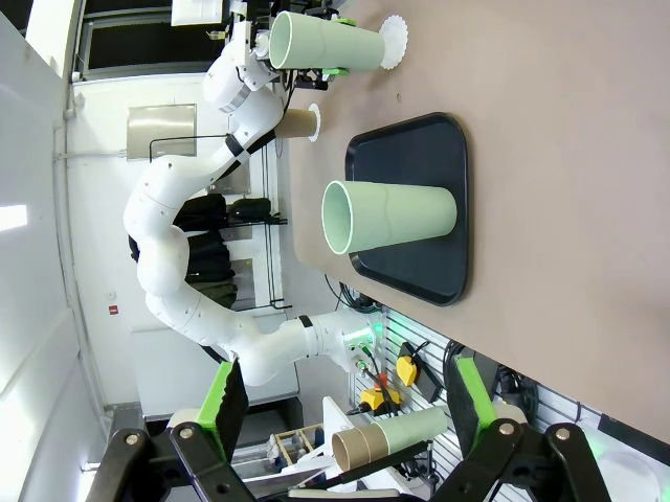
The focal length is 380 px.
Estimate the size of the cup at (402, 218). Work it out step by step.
Physical size ≈ 17.2 cm
Endpoints: (321, 218), (455, 218)
Size in the image = 455 − 321 = 134 px
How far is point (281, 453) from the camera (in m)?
3.141
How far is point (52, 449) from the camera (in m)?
2.386
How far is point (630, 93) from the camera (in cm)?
23.2
